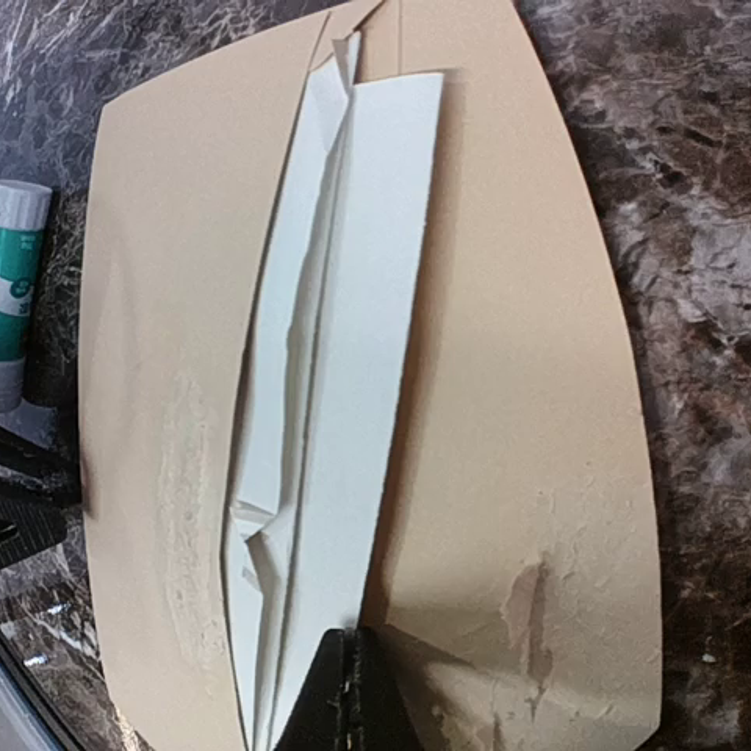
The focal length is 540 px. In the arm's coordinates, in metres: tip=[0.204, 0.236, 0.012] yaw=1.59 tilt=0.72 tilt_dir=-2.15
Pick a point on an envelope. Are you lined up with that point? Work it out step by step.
Envelope: pixel (301, 398)
Spot straight below the gripper: (360, 640)
Offset right in the picture ≈ -0.011 m
Offset up in the picture ≈ 0.047 m
Picture right, in the arm's axes = (cos(yaw), sin(yaw)) = (cos(1.59), sin(1.59)) = (-0.019, 1.000)
Picture up, in the arm's axes = (-sin(yaw), cos(yaw)) = (-1.000, -0.019)
Move = offset right × picture right + offset up × picture up = -0.011 × (-0.019, 1.000) + 0.047 × (-1.000, -0.019) = (-0.047, -0.012) m
Target = tip + move = (0.204, 0.236) + (-0.047, -0.012) = (0.157, 0.224) m
Length of the move = √((-0.047)² + (-0.012)²) = 0.049 m
Lined up (within 0.02 m)? 0.049 ≥ 0.02, so no
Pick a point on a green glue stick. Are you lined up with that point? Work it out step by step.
Green glue stick: pixel (19, 204)
Spot straight below the gripper: (360, 640)
Offset right in the picture ≈ -0.130 m
Offset up in the picture ≈ 0.108 m
Picture right, in the arm's axes = (cos(yaw), sin(yaw)) = (cos(1.59), sin(1.59)) = (-0.019, 1.000)
Picture up, in the arm's axes = (-sin(yaw), cos(yaw)) = (-1.000, -0.019)
Move = offset right × picture right + offset up × picture up = -0.130 × (-0.019, 1.000) + 0.108 × (-1.000, -0.019) = (-0.106, -0.132) m
Target = tip + move = (0.204, 0.236) + (-0.106, -0.132) = (0.098, 0.104) m
Length of the move = √((-0.106)² + (-0.132)²) = 0.169 m
Lined up (within 0.02 m)? 0.169 ≥ 0.02, so no
